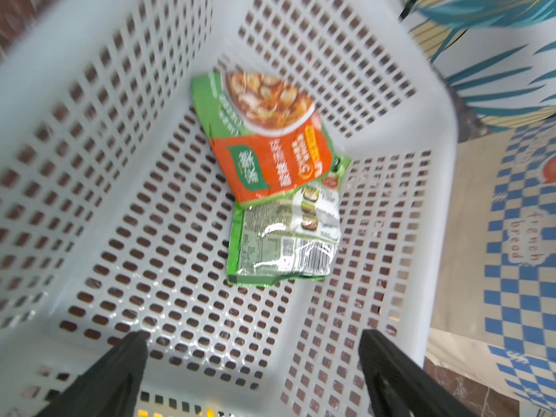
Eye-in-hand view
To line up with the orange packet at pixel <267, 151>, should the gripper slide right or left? right
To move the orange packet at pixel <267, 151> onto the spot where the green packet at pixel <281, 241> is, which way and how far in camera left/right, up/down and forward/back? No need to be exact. 1 cm to the right, 8 cm down, 0 cm back
